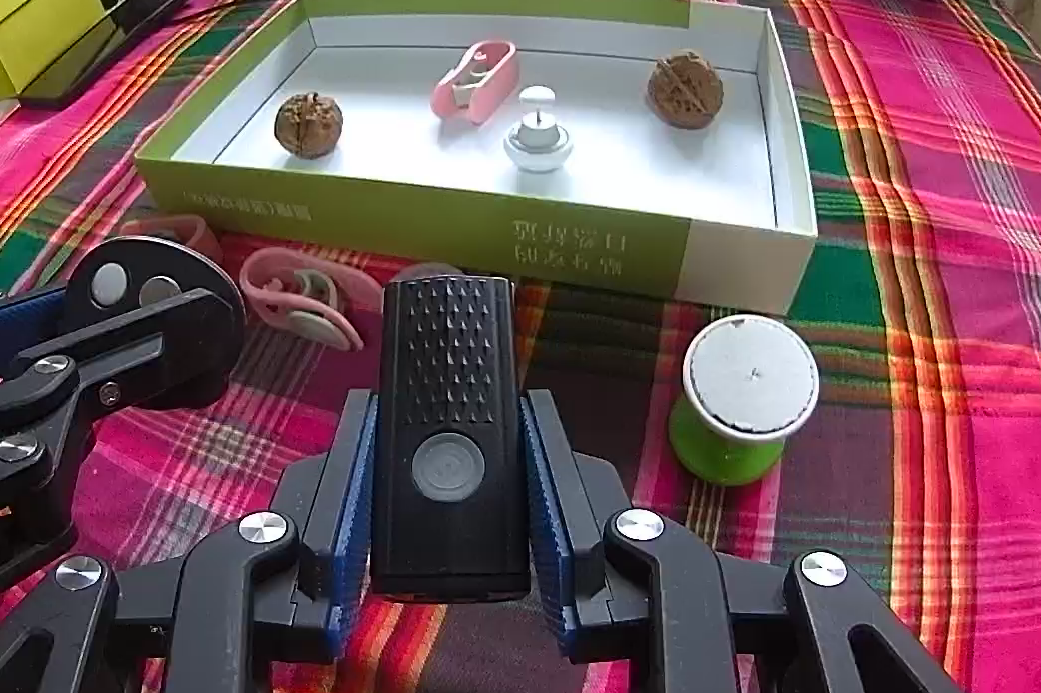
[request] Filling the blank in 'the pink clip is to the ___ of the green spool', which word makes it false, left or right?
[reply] right
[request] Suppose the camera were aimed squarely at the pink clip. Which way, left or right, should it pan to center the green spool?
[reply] right
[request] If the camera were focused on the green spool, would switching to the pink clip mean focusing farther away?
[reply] yes
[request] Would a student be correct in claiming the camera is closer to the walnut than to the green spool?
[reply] no
